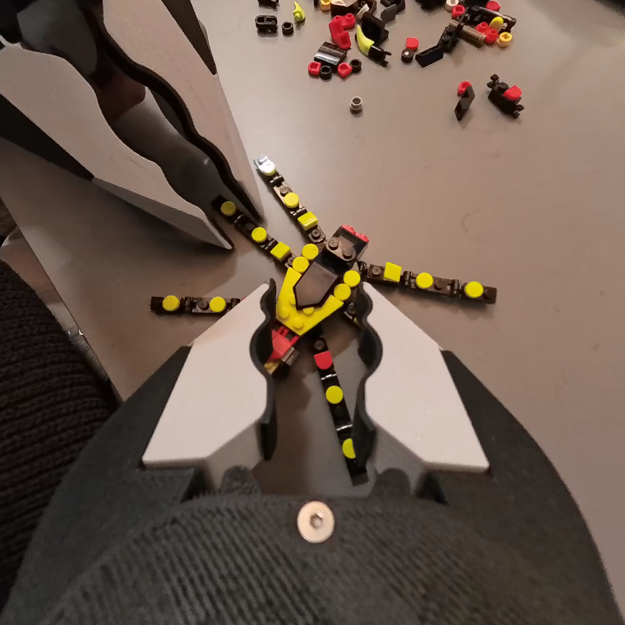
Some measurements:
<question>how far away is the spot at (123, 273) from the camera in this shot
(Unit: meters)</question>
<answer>0.170 m.</answer>
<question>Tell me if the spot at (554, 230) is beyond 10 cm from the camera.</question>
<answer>Yep.</answer>
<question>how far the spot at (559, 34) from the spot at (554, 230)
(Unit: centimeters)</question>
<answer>14.3 cm.</answer>
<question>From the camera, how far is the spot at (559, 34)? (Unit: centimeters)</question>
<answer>19.6 cm.</answer>
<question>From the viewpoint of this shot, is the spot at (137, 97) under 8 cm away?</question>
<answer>Nope.</answer>
